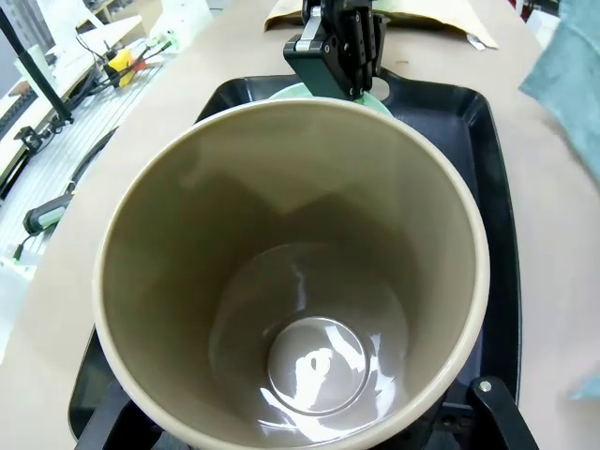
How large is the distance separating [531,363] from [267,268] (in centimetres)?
19.0

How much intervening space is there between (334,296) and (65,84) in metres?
1.05

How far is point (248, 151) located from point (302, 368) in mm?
100

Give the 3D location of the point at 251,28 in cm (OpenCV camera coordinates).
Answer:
(-8.5, -34.9, 49.4)

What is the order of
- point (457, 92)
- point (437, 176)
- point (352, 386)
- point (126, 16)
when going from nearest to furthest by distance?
point (437, 176)
point (352, 386)
point (457, 92)
point (126, 16)

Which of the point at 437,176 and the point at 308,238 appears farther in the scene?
the point at 308,238

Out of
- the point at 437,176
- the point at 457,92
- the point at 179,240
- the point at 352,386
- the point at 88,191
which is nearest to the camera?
the point at 437,176

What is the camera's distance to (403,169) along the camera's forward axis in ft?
0.33

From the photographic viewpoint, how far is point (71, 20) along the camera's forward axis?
687mm

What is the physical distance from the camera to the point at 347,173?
11.8cm

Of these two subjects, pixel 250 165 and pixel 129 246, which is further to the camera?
pixel 250 165

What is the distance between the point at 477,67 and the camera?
360mm

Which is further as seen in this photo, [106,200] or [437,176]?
[106,200]

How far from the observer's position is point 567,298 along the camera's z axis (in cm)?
20.1

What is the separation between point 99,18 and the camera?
2258mm

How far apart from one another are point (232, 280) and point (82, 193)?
304mm

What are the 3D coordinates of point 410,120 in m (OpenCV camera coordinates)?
(0.107, -0.115, 0.313)

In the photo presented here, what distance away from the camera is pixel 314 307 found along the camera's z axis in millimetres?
159

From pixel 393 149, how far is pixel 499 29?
53.9cm

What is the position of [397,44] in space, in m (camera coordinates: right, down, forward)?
(0.132, -0.263, 0.403)

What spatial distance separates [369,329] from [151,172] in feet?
0.37

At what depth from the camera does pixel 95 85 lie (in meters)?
0.73

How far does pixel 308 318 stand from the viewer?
6.31 inches
